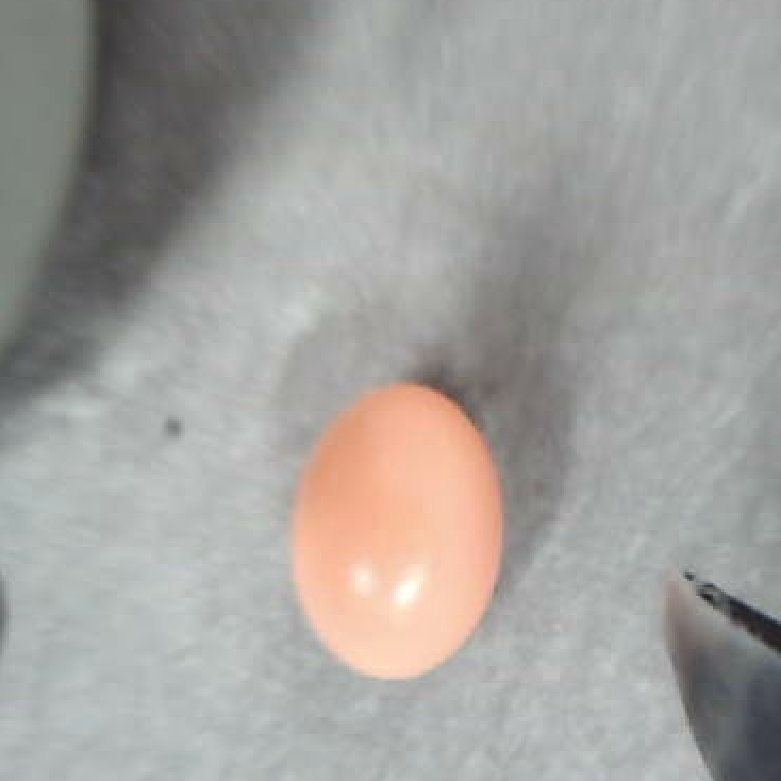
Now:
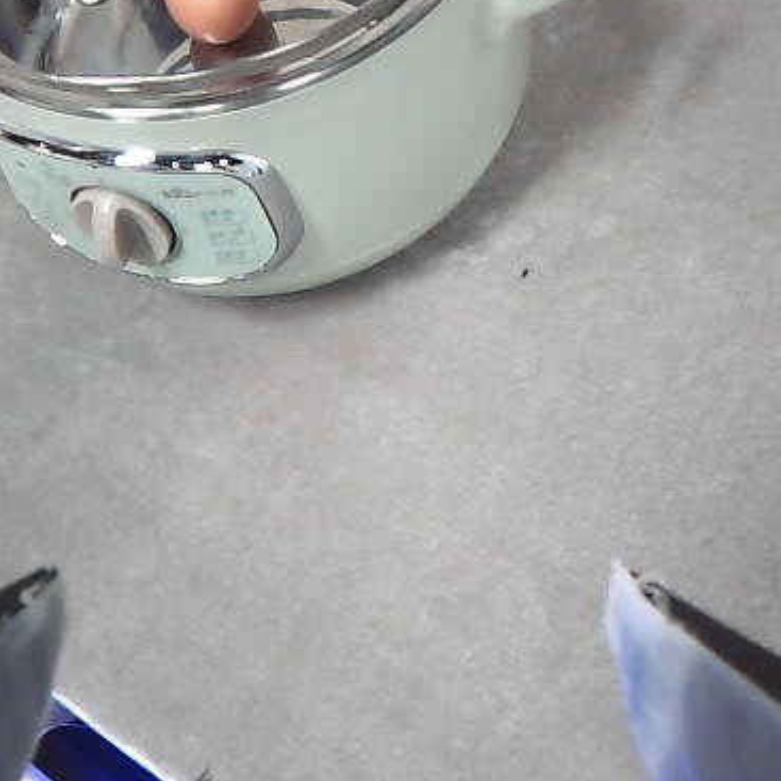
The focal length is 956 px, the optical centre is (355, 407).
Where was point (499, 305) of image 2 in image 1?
[136, 501]
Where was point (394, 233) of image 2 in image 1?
out of view
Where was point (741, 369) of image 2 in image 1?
[568, 585]
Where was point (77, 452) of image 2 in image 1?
out of view
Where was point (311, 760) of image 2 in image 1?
out of view
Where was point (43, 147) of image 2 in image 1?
out of view
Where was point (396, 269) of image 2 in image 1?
out of view
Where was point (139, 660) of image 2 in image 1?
out of view
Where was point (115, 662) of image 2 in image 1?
out of view
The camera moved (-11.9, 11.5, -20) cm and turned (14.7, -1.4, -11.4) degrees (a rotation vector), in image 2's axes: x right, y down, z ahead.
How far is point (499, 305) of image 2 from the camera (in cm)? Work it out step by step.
Match in image 1: (136, 501)
Lens distortion: small
Without the rotation = (136, 501) rotated by (-14.7, 1.4, 11.4) degrees = (109, 711)
Shift in y = 711 - 305 = 406 px
Pixels from centre = 711 - 407 = 304 px
Depth = (focal length * move down - pixels from centre * move ahead) / shift = (956 * 11.5 - 304 * (-20)) / 406 = (10994 - (-6080)) / 406 = 17074 / 406 = 42.1 cm
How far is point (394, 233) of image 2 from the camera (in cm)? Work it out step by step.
Match in image 1: out of view, so can't triangulate
Estimated depth: about 39.7 cm
